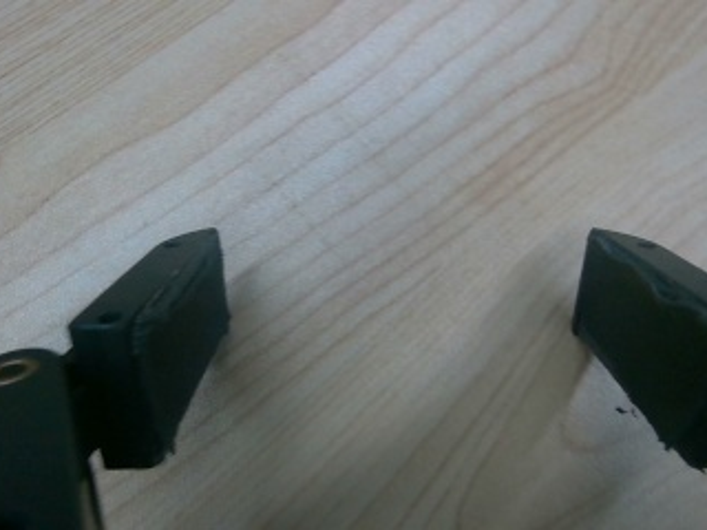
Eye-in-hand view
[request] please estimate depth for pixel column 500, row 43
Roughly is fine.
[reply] Roughly 118 mm.
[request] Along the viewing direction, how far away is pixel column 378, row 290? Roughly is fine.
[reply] Roughly 104 mm.
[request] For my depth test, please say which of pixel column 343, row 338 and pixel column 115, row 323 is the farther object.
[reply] Pixel column 343, row 338.
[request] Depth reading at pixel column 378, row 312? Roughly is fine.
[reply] Roughly 103 mm.
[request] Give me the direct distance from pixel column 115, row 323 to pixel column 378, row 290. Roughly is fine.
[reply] Roughly 55 mm.
